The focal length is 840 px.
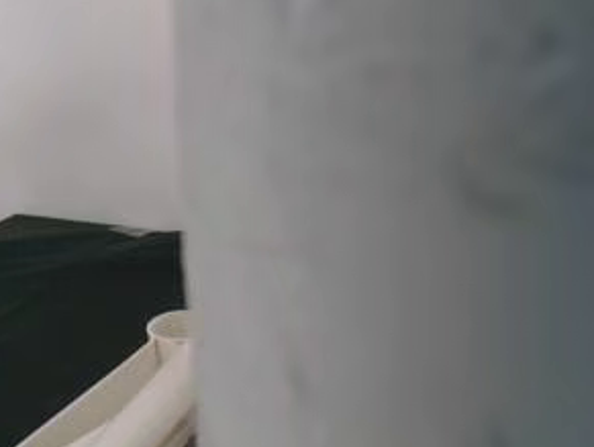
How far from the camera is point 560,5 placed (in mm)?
47

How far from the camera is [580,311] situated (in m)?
0.049

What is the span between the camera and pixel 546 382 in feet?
0.166

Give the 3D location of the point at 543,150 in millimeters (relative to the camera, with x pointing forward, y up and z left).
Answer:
(48, 4, -14)

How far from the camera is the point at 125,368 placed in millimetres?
612

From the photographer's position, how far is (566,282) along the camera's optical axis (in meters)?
0.049

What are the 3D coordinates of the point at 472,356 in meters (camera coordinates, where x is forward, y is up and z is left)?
(0.051, -0.008, -0.011)

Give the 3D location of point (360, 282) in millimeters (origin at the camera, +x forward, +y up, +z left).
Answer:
(53, -4, -4)

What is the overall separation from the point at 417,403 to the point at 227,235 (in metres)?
0.018

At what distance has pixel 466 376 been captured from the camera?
0.169 ft

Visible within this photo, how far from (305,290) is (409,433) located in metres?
0.012

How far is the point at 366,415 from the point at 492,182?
17 mm

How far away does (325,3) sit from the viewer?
2.01 inches

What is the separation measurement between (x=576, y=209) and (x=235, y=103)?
0.023 meters

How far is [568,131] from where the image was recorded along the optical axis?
0.156 feet

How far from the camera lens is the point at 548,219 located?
0.048 meters

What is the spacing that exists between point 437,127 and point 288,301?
16 millimetres
